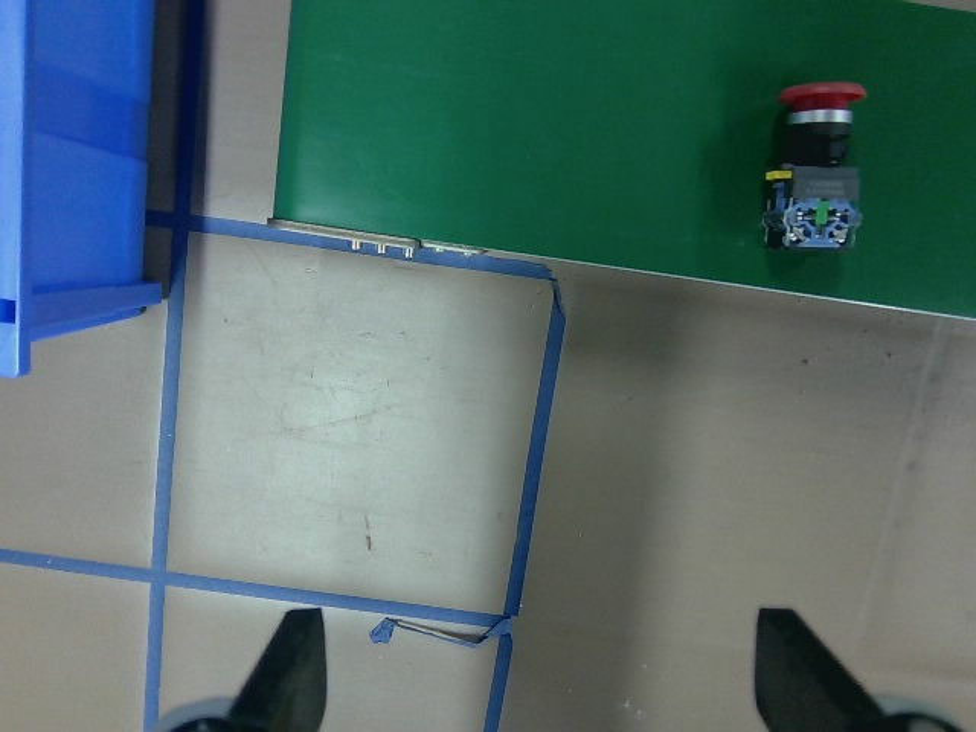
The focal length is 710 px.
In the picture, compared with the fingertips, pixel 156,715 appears lower.
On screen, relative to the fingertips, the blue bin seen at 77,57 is higher.
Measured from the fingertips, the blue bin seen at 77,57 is 34.9 cm away.
